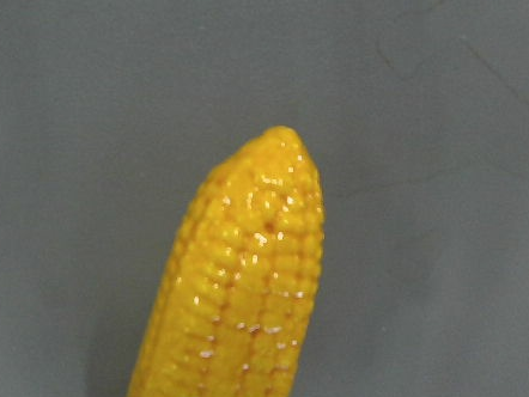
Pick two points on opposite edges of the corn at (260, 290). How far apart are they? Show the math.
Real span ≈ 3.8 cm
Edges: (166, 262), (313, 306)
Span in pixels = √((313 - 166)² + (306 - 262)²) = 153 px
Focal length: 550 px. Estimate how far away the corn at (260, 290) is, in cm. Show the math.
Distance from the camera = focal length · real span / span in pixels = 550 · 3.8 / 153 = 13.7 cm
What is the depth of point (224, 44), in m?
0.160
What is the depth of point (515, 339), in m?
0.176
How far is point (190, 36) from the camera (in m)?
0.160
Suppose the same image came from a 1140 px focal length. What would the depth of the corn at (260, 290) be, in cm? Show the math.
Distance from the camera = focal length · real span / span in pixels = 1140 · 3.8 / 153 = 28.3 cm
